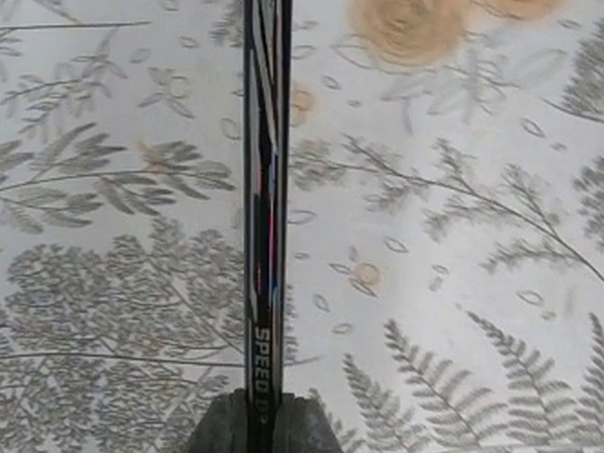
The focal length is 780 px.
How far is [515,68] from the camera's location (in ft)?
0.925

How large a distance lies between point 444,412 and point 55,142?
172 millimetres

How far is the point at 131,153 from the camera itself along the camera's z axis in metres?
0.285

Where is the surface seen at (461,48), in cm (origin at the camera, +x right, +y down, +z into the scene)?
(5.5, -6.1, 28.3)

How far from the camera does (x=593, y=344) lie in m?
0.279

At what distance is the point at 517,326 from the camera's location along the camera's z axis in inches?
11.01

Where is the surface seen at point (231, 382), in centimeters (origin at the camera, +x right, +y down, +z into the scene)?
(-2.6, 5.7, 28.1)

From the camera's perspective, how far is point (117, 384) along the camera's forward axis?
283mm

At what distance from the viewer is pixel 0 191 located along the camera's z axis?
286mm

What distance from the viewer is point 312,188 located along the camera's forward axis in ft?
0.928

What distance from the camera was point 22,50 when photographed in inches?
11.32

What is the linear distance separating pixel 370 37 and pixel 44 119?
12.0 cm

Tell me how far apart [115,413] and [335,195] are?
11.4 centimetres

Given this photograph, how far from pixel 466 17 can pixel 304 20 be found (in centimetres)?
5.6

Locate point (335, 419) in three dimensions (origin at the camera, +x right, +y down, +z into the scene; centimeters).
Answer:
(1.2, 7.1, 28.0)

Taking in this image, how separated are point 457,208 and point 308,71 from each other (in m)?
0.071

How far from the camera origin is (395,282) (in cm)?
28.1

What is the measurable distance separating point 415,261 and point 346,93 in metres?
0.064
